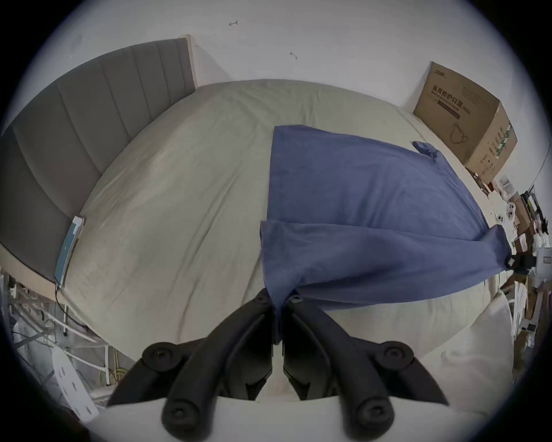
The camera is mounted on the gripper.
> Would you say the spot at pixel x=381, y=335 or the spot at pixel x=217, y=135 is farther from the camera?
The spot at pixel x=217, y=135.
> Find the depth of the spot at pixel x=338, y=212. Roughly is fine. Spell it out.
Two hundred twelve millimetres.
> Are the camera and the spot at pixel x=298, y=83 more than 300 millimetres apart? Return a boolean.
True
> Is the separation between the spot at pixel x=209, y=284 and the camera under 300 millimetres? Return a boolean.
True
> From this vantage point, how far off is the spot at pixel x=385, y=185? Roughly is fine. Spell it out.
Two hundred forty-four millimetres.
